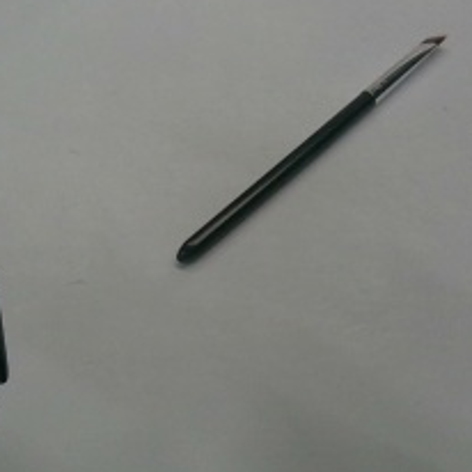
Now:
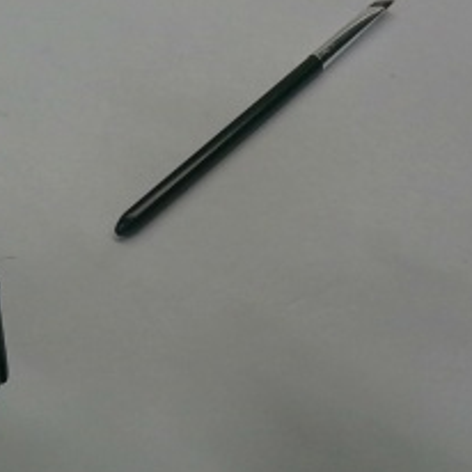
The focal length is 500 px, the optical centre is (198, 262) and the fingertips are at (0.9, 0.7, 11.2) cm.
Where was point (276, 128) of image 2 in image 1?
[330, 161]
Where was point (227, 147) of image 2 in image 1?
[284, 179]
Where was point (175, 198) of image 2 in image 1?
[233, 227]
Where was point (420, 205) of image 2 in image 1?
out of view
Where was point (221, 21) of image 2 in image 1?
[276, 62]
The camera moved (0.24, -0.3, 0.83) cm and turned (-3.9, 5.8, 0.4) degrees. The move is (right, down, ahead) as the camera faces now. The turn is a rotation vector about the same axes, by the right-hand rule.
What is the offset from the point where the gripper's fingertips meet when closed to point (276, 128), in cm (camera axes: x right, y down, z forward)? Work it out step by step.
Match in image 1: (330, 161)
Lens distortion: small
With the camera's turn undone = (330, 161) rotated by (3.9, -5.8, -0.4) degrees = (278, 127)
Parallax in x = 278 - 276 = 2 px, too small to triangulate
Estimated depth ~ 18.7 cm
Right of the camera = (x - centre x) * depth / focal length = (276 - 198) * 18.7 / 500 = 2.9 cm
Down from the camera = (y - centre y) * depth / focal length = (128 - 262) * 18.7 / 500 = -5.0 cm
Offset = (right, down, depth) - fingertips = (2.9, -5.0, 18.7) - (0.9, 0.7, 11.2) = (2.0, -5.7, 7.5) cm
Would closing now pinch that exact spot? no
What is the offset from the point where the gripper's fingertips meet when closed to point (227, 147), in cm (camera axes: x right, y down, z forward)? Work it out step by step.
Match in image 1: (284, 179)
Lens distortion: small
With the camera's turn undone = (284, 179) rotated by (3.9, -5.8, -0.4) degrees = (233, 144)
Parallax in x = 233 - 227 = 6 px, too small to triangulate
Estimated depth ~ 18.4 cm
Right of the camera = (x - centre x) * depth / focal length = (227 - 198) * 18.4 / 500 = 1.1 cm
Down from the camera = (y - centre y) * depth / focal length = (147 - 262) * 18.4 / 500 = -4.2 cm
Offset = (right, down, depth) - fingertips = (1.1, -4.2, 18.4) - (0.9, 0.7, 11.2) = (0.2, -4.9, 7.2) cm
Would closing now pinch that exact spot? no
